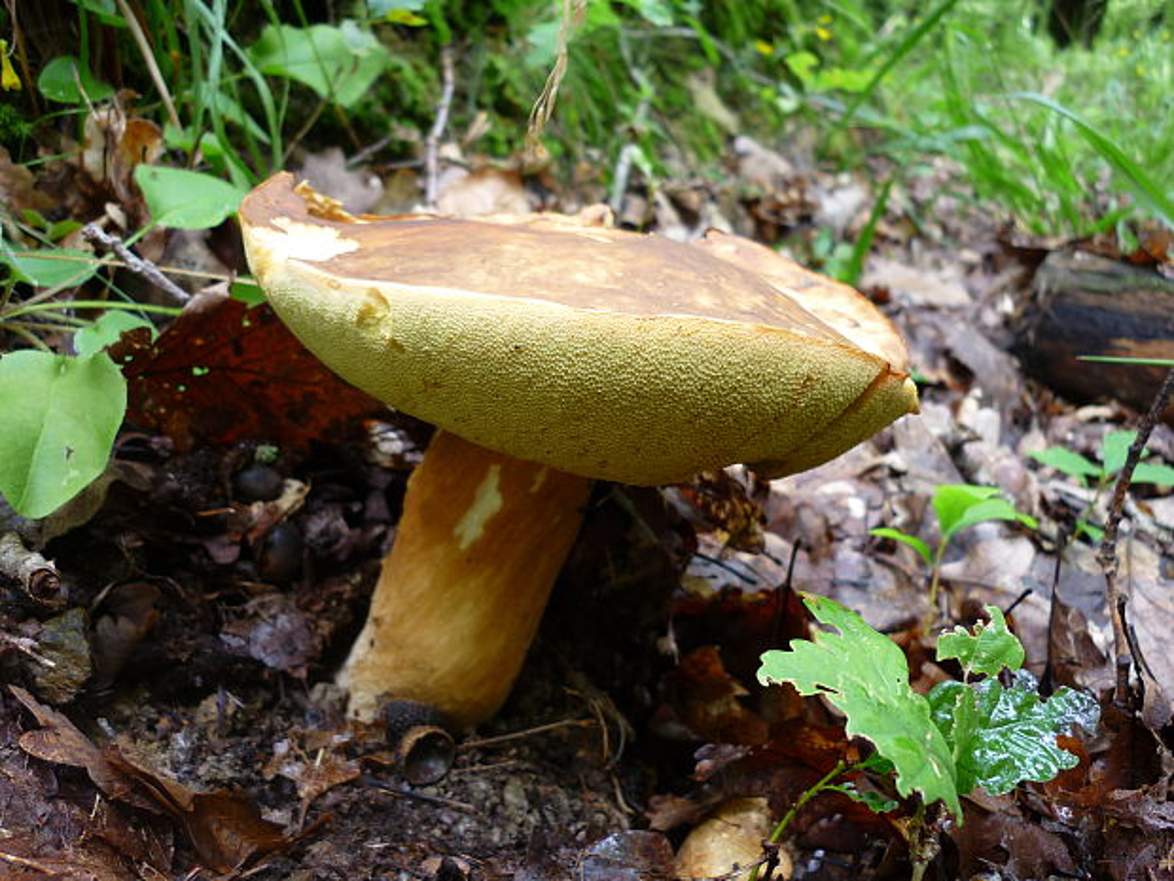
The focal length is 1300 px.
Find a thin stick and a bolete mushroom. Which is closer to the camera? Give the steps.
Thin stick: pixel (1112, 539), depth ≈ 34.7 cm
Bolete mushroom: pixel (553, 396), depth ≈ 28.8 cm
Comparison: 28.8 < 34.7
Answer: bolete mushroom
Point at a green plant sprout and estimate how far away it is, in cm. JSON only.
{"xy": [955, 520], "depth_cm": 44.1}
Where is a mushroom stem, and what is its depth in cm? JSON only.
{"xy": [464, 580], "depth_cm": 37.0}
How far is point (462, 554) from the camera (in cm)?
36.8
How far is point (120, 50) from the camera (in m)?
0.455
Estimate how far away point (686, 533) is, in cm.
42.9
